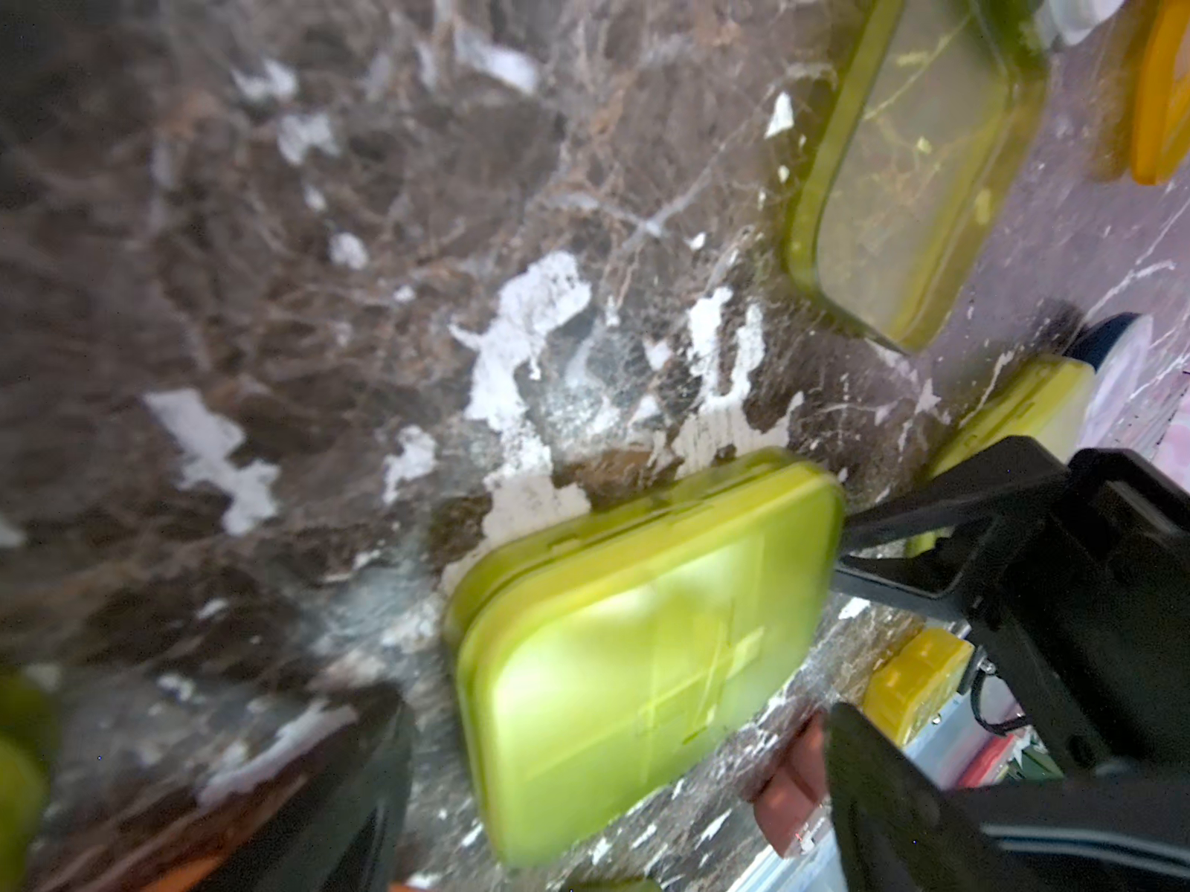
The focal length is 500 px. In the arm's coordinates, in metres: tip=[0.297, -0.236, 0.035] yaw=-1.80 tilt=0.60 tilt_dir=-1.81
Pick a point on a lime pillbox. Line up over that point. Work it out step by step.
Lime pillbox: at (639, 655)
Spot straight below the gripper: (610, 717)
Offset right in the image ≈ 0.007 m
Offset up in the image ≈ 0.011 m
Image right, in the arm's axes = (cos(yaw), sin(yaw)) = (cos(-1.80), sin(-1.80)) = (-0.227, -0.974)
Image up, in the arm's axes = (-sin(yaw), cos(yaw)) = (0.974, -0.227)
Move = offset right · image right + offset up · image up = 0.007 · (-0.227, -0.974) + 0.011 · (0.974, -0.227) = (0.009, -0.009) m
New position = tip + move = (0.297, -0.236) + (0.009, -0.009) = (0.306, -0.245) m
Length of the move = √(0.009² + (-0.009)²) = 0.013 m
Lined up before moving (within 0.02 m)? 0.013 < 0.02, so yes
